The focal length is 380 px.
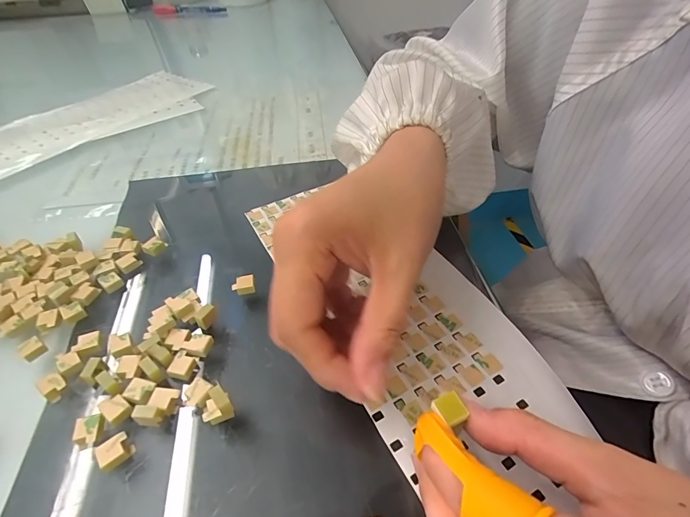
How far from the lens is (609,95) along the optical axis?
224 millimetres

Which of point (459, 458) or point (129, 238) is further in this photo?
point (129, 238)

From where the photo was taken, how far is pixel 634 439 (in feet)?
0.910

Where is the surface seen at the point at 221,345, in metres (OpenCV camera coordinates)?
(-0.070, 0.049, 0.216)

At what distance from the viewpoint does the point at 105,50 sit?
2.220 ft

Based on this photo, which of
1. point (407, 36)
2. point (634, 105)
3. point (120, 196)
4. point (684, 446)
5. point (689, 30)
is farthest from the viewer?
point (407, 36)

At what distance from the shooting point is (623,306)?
236mm

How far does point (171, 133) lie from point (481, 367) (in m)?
0.348

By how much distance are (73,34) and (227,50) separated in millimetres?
260

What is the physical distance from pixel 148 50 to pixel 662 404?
88.7 centimetres

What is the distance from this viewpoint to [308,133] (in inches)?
14.65

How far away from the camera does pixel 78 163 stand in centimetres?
33.8

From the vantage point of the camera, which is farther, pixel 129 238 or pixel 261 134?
pixel 261 134

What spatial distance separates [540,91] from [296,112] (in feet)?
0.769

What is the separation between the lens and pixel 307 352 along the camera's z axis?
14.6 cm

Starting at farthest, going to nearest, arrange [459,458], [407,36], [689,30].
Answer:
1. [407,36]
2. [689,30]
3. [459,458]

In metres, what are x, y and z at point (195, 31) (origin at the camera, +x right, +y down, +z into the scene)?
(-0.275, -0.418, 0.702)

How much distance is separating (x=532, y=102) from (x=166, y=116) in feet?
1.137

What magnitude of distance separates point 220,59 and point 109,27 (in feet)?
0.724

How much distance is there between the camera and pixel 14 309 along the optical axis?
0.215m

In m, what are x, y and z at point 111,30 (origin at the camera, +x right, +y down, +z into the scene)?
(-0.390, -0.380, 0.635)

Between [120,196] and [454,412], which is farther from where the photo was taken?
[120,196]

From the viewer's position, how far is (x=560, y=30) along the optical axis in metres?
0.249
